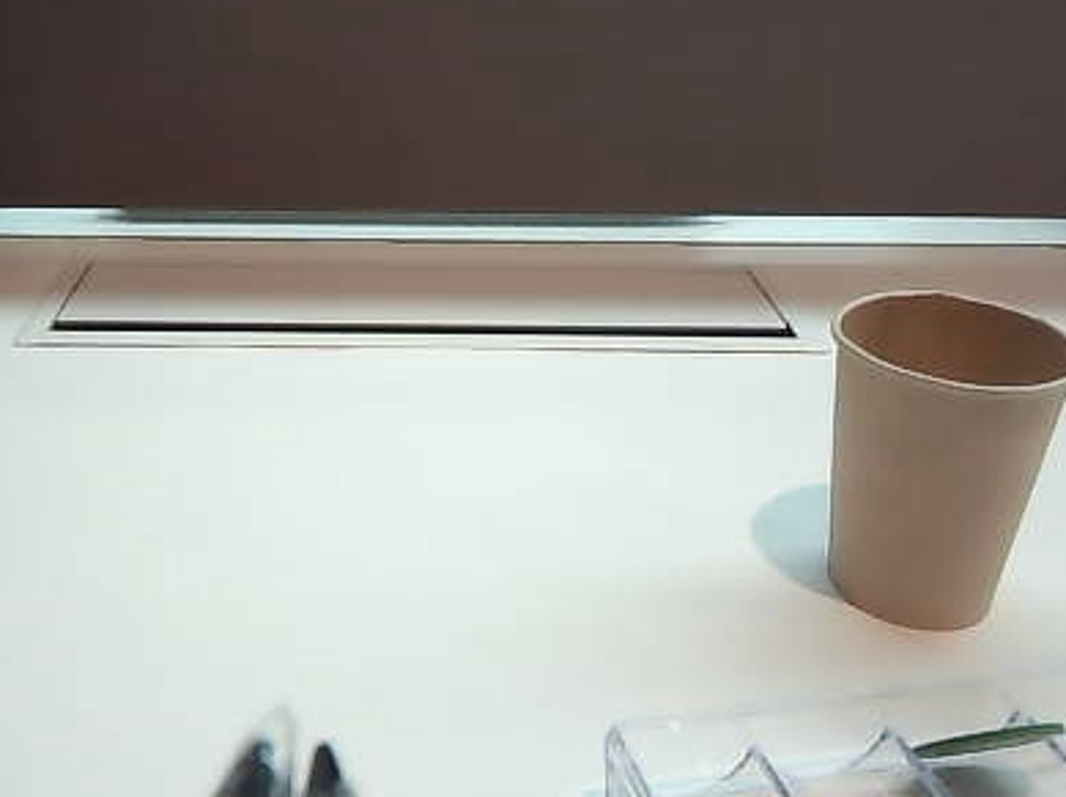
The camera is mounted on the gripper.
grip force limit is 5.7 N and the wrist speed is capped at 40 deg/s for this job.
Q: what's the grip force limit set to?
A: the grip force limit is 5.7 N.
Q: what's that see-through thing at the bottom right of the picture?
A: it's a clear plastic holder or tray with divided, zigzag-looking sections.
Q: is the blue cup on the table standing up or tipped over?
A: it's standing up, but it's brown rather than blue.
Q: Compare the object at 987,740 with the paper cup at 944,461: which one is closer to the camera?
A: The object at 987,740.
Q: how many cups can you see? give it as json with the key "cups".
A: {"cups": 1}
